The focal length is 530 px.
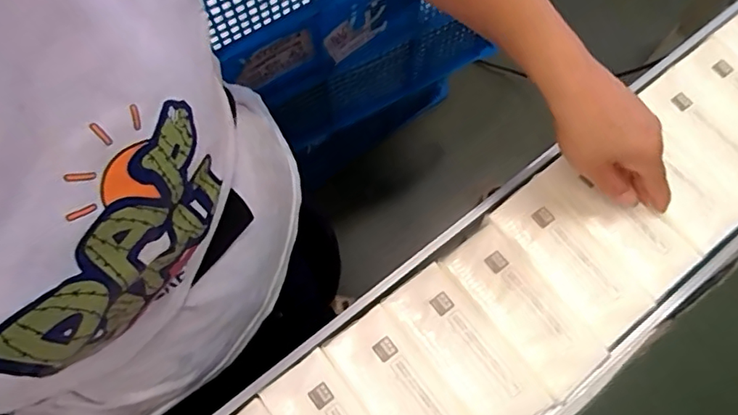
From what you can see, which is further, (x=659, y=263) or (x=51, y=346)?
(x=659, y=263)

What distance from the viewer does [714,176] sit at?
466 mm

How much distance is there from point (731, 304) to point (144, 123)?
168.9 cm

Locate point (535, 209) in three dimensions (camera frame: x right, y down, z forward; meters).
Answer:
(0.143, 0.002, 0.451)

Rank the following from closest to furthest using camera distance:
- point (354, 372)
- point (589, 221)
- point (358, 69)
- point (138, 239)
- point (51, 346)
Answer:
point (51, 346), point (138, 239), point (354, 372), point (589, 221), point (358, 69)

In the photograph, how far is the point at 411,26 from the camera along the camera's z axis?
885mm

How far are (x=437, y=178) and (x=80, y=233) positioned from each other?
4.851 feet

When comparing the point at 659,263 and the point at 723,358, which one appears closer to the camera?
the point at 659,263

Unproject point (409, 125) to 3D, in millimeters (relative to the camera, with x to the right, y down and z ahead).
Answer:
(133, -265, 1720)

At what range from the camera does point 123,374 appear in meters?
0.369

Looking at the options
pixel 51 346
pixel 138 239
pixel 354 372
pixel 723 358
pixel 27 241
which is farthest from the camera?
pixel 723 358

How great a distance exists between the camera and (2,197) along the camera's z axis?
0.657 feet

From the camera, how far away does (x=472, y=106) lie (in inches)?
66.47

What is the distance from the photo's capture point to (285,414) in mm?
390

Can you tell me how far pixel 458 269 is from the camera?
428mm

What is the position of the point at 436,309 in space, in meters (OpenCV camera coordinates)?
(0.053, 0.080, 0.415)

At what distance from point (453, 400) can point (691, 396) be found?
1335mm

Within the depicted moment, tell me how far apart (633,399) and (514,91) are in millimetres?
952

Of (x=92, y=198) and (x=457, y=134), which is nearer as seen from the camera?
(x=92, y=198)

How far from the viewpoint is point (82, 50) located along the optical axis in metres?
0.206

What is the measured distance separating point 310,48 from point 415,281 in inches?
19.41

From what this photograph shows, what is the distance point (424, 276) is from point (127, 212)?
0.248 metres

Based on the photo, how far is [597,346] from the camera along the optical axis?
408 mm
